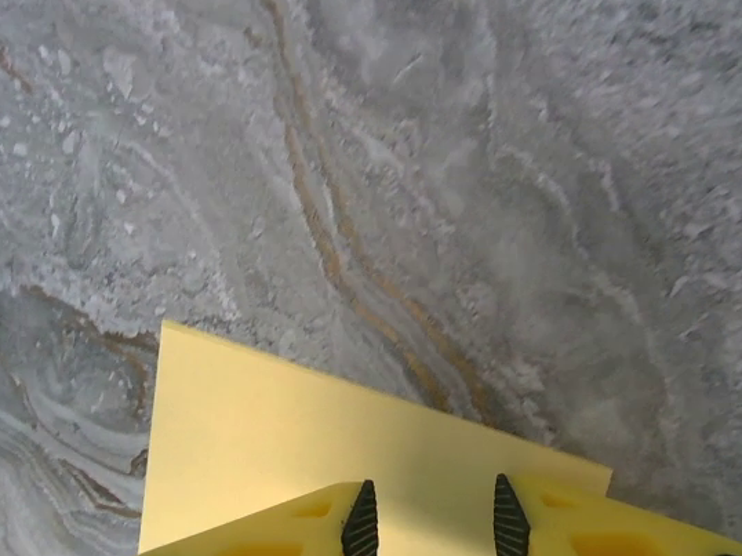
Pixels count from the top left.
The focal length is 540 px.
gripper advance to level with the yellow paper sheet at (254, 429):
2.0 cm
